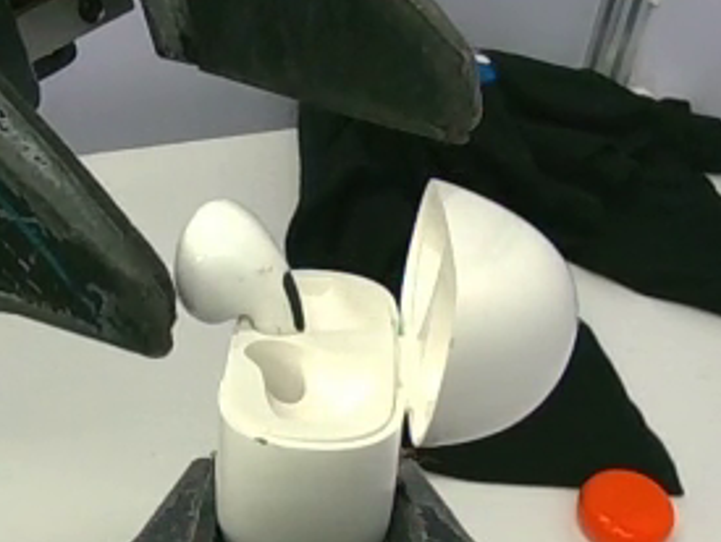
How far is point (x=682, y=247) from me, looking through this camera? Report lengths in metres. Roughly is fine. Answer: Point (x=682, y=247) sits about 0.71 metres away.
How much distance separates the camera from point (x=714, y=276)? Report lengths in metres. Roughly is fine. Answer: 0.69 metres from the camera.
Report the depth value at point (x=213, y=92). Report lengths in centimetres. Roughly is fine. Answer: Roughly 81 centimetres.
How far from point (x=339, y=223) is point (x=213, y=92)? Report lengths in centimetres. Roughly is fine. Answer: It's about 22 centimetres.
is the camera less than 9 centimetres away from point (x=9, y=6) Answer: no
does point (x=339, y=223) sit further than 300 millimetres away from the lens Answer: yes
